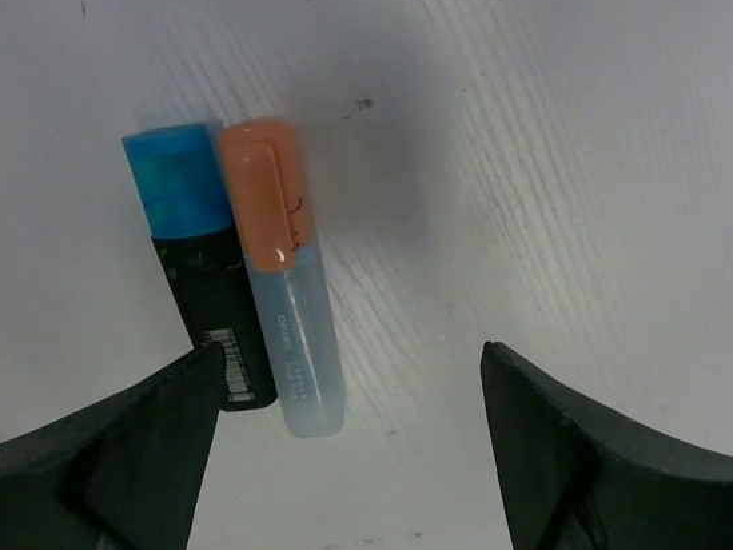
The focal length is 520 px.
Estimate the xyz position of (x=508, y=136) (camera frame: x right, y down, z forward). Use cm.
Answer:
(4.6, -4.5, 16.6)

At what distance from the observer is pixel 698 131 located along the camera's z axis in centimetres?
16.2

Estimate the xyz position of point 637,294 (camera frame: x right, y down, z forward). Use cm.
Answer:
(9.9, 0.7, 18.5)

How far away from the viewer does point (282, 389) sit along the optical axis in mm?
192

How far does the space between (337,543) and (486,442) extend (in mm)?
88

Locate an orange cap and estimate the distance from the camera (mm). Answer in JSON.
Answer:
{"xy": [263, 208], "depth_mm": 161}

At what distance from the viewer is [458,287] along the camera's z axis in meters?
0.187

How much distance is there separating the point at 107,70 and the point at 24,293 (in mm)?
90

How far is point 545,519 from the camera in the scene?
10.4 centimetres

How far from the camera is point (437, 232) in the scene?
179 millimetres

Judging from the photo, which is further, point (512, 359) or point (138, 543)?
point (512, 359)

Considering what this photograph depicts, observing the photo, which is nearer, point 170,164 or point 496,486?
point 170,164

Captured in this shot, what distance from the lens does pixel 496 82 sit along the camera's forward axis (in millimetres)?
159

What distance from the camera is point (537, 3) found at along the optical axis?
0.150 m

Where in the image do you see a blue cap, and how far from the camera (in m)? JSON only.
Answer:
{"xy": [172, 190], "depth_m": 0.162}

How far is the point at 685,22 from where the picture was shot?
0.492ft

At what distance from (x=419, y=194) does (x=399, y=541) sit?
0.163 m

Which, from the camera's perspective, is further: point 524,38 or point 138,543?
point 524,38

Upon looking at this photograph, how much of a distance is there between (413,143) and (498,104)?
0.029 m
